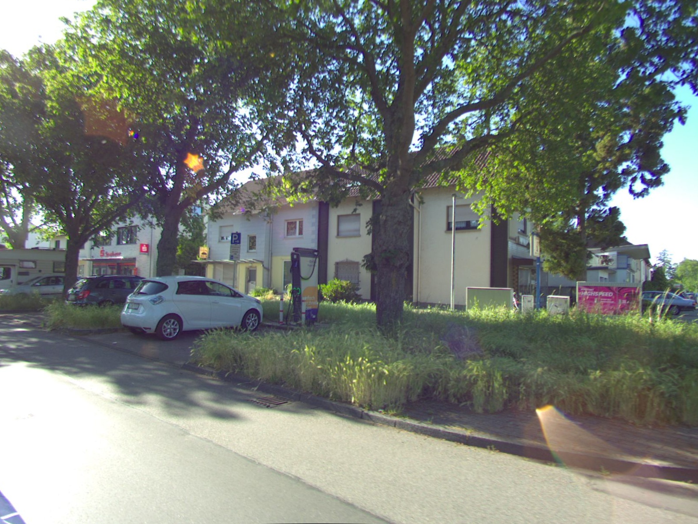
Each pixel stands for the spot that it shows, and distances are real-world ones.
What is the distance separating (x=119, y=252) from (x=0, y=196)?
21.9 metres

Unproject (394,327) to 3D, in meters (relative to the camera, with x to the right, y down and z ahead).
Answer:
(0.81, 1.17, 8.06)

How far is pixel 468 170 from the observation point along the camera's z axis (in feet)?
41.0

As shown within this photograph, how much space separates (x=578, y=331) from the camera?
31.3 feet

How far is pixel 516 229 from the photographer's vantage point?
921 inches

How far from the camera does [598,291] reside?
55.6ft

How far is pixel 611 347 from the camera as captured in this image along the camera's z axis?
793 centimetres

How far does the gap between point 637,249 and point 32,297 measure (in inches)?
1514

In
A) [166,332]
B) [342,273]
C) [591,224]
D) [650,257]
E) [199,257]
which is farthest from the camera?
[650,257]

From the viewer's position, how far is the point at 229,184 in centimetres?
1391

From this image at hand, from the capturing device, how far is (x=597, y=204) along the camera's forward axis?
18.3 meters

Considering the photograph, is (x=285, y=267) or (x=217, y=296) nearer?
(x=217, y=296)

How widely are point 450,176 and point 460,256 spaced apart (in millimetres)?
10794

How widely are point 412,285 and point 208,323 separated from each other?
14.8m

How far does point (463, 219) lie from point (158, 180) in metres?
16.4

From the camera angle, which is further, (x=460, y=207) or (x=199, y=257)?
(x=199, y=257)

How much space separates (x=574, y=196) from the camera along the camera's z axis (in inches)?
469

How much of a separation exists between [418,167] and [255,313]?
6.55m

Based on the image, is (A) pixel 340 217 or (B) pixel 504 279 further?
(A) pixel 340 217

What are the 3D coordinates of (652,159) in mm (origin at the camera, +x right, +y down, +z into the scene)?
(11392, -3756, 17205)

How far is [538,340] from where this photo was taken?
29.0 ft

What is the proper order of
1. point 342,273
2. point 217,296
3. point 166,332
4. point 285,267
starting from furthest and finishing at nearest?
point 285,267
point 342,273
point 217,296
point 166,332

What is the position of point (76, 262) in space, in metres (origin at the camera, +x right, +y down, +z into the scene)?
(-12.60, 0.01, 19.28)
